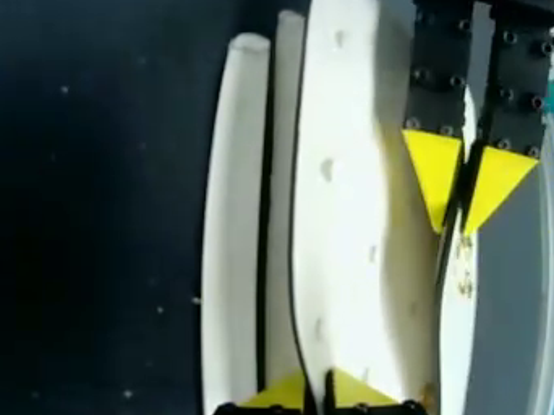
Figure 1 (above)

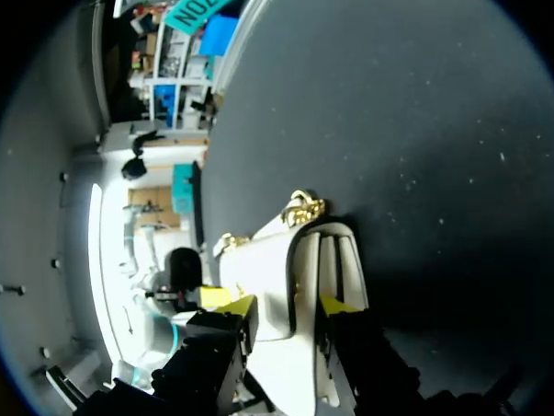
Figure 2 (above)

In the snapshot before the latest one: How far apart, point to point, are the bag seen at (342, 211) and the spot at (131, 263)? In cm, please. 7.5 cm
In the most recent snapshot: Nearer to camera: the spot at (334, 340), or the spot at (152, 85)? the spot at (334, 340)
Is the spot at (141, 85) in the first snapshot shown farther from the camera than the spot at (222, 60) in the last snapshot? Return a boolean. false
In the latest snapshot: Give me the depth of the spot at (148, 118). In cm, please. 298.7 cm
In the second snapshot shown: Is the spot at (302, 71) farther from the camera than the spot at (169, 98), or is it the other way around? the spot at (169, 98)
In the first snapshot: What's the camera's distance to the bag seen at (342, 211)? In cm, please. 10.7 cm
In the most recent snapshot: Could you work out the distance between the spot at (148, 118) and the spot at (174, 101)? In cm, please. 104.3 cm
